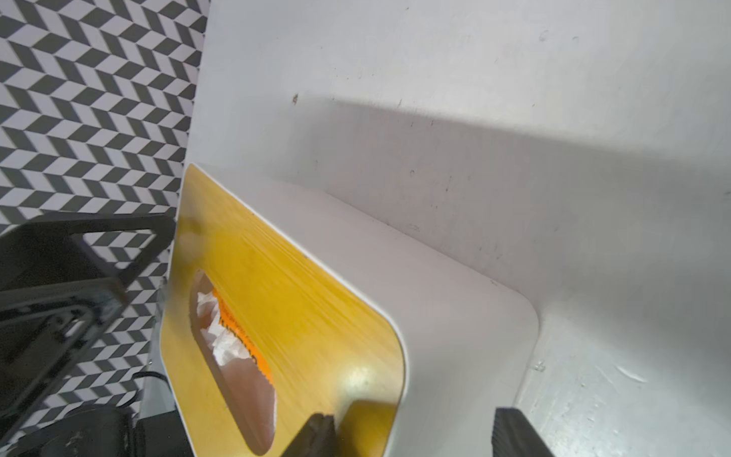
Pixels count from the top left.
From the look of it, the surface at (453, 53) is 7 inches from the camera.
The estimated depth of the yellow lid at (303, 322) from the camera is 5 inches.
The surface at (465, 83) has a depth from the camera of 7 inches.
In camera coordinates, the surface at (239, 255) has a depth of 6 inches.
